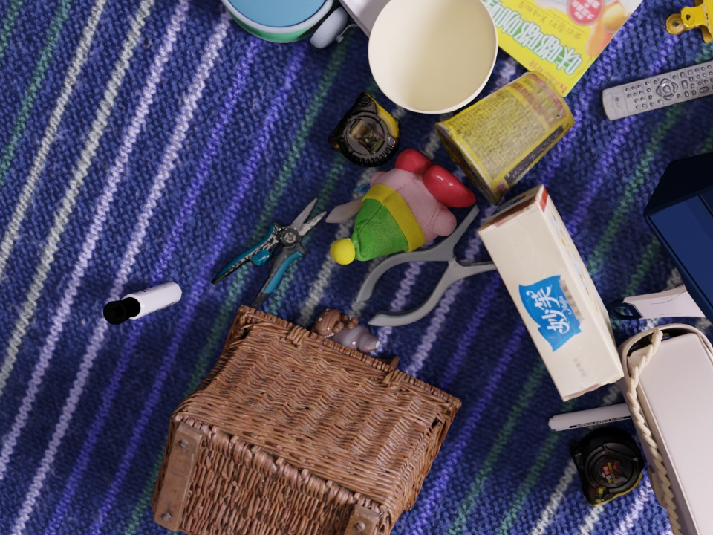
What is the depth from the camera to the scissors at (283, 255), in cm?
72.6
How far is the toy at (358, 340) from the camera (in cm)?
72.1
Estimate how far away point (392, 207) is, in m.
0.620
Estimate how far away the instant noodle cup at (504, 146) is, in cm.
65.5
